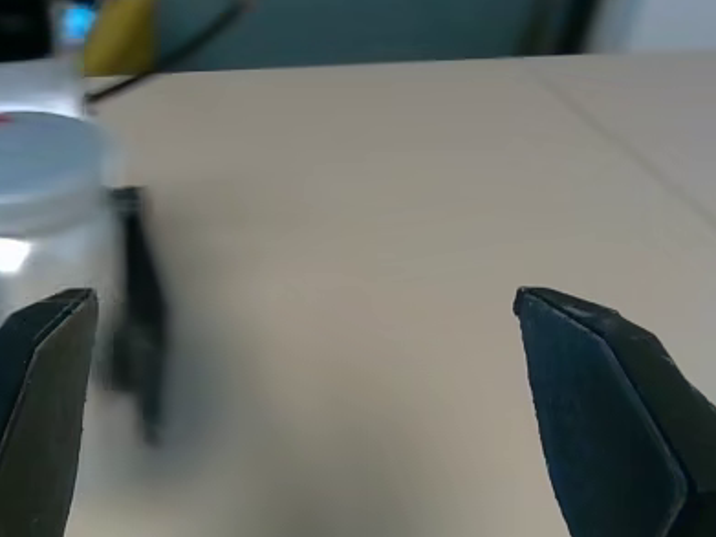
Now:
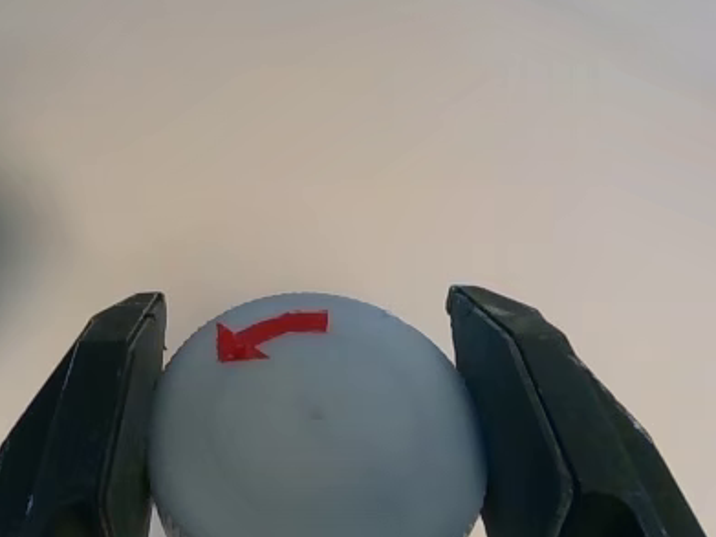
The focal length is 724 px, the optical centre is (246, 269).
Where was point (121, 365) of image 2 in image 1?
on the gripper
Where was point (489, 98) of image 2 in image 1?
[688, 337]
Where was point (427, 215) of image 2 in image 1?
hidden
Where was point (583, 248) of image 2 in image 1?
out of view
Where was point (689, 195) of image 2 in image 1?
out of view
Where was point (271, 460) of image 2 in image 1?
out of view
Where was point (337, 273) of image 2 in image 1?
[498, 482]
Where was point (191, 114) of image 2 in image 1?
[387, 273]
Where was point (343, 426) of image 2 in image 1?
out of view
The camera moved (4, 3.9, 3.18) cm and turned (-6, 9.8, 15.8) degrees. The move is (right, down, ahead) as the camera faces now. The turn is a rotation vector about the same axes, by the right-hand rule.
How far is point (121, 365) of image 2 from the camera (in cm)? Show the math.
Same point in image 1: it moves with the camera, so can't triangulate
Depth: about 10.4 cm
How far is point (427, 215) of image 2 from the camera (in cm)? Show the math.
Same point in image 1: hidden, so can't triangulate
Depth: about 40.6 cm
